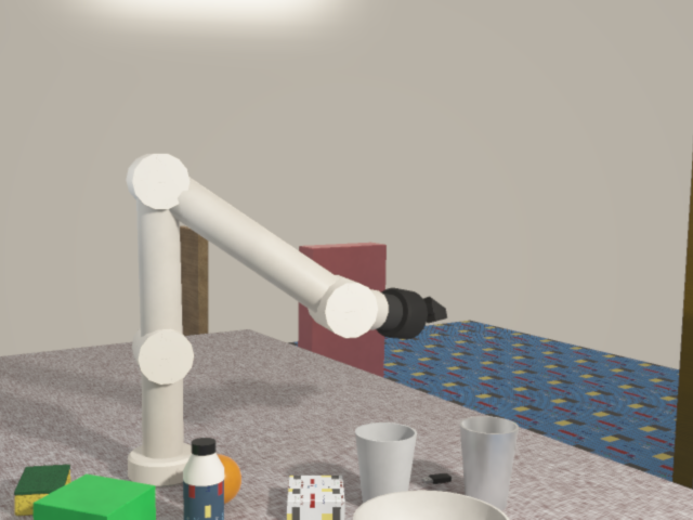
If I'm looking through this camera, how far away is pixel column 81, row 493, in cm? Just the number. 99.3
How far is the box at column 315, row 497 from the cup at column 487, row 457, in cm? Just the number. 22.9
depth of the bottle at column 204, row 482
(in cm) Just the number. 101.9
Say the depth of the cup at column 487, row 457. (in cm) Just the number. 110.7
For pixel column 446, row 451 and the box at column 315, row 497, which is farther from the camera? pixel column 446, row 451
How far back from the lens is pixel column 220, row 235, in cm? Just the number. 116.1
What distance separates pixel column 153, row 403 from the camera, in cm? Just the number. 119.4
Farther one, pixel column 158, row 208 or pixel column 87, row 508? pixel column 158, row 208
